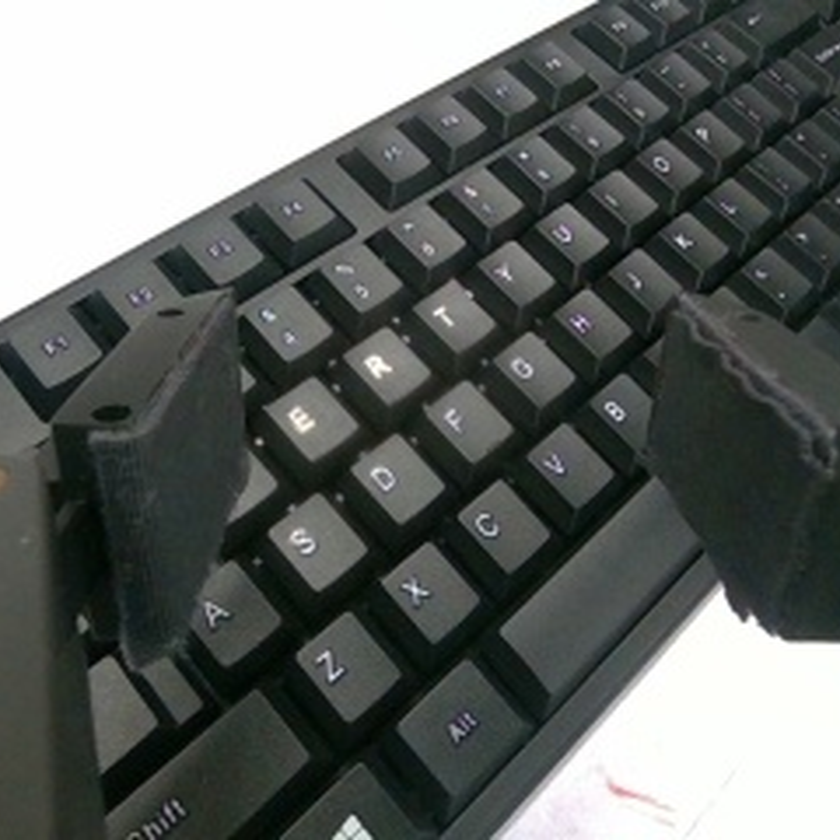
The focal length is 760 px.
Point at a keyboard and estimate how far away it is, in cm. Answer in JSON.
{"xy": [799, 159], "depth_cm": 20.1}
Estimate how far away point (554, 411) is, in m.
0.156
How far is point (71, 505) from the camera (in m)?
0.077
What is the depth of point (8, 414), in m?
0.139
